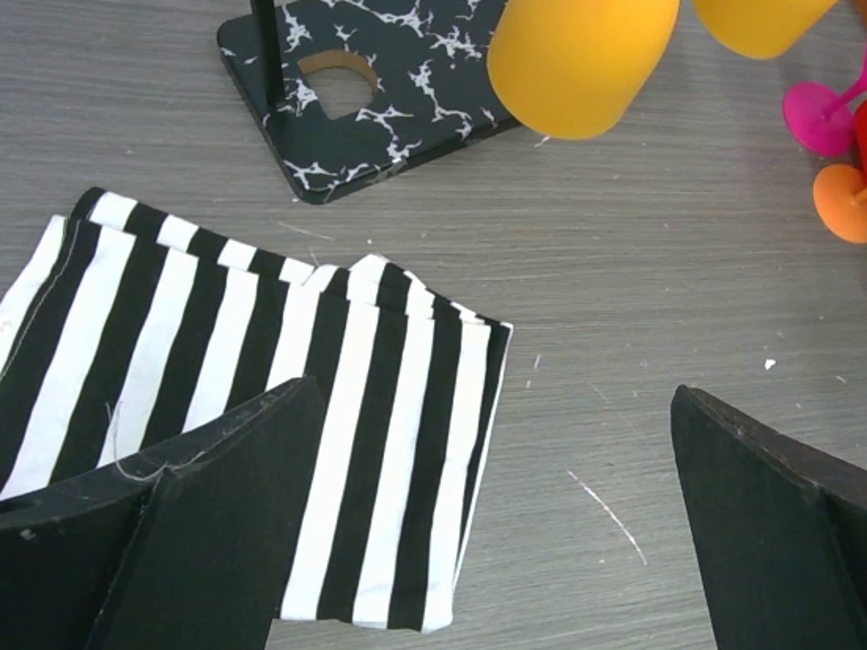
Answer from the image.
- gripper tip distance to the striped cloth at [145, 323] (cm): 29.1
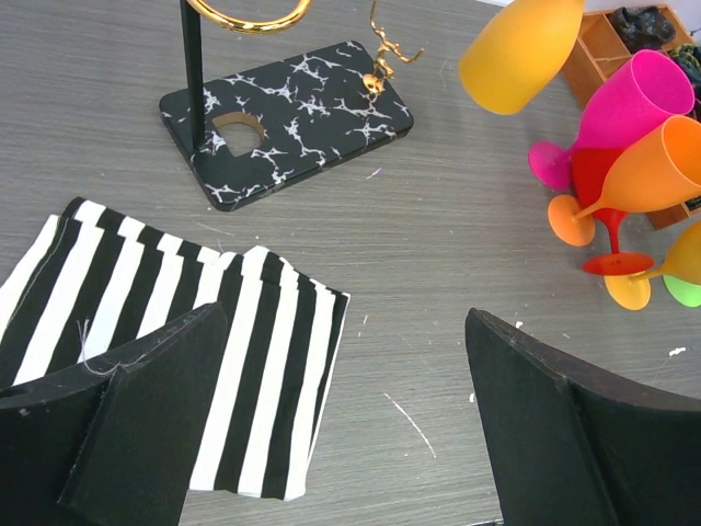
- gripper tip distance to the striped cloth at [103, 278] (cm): 31.0
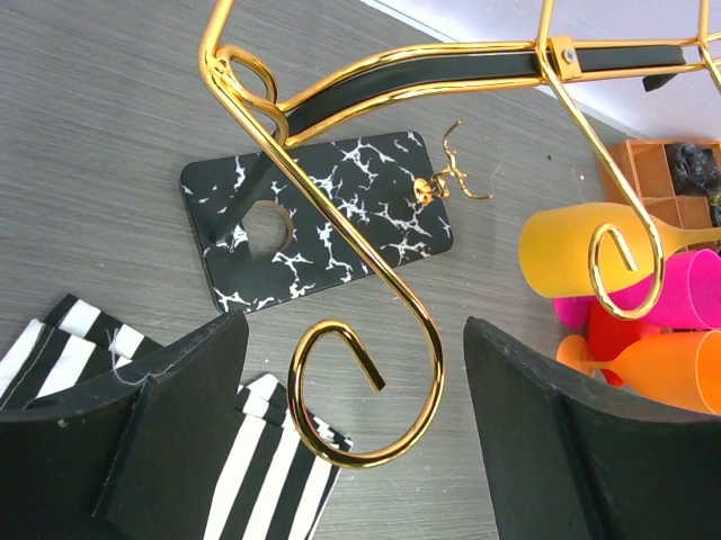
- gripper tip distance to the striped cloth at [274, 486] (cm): 29.8
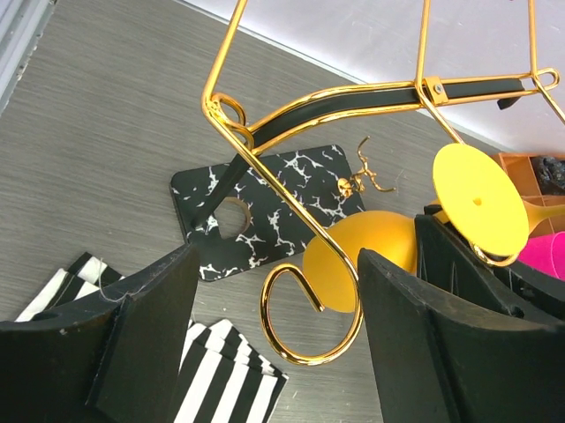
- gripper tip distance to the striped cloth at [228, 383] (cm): 30.2
